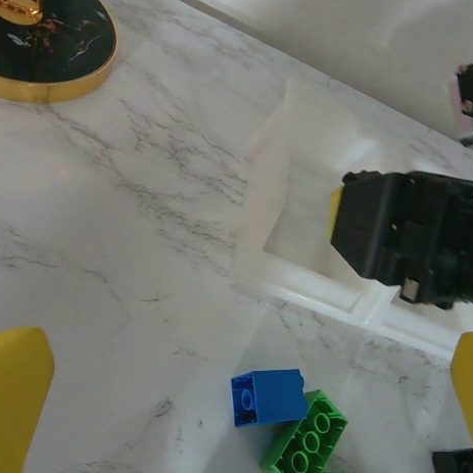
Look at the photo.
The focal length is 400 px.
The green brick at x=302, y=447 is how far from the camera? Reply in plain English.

It's roughly 264 mm from the lens.

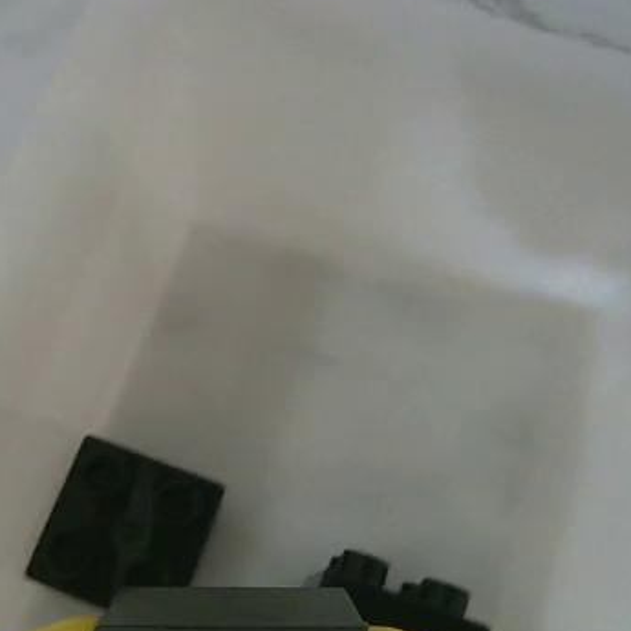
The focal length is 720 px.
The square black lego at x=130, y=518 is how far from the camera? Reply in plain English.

It's roughly 145 mm from the lens.

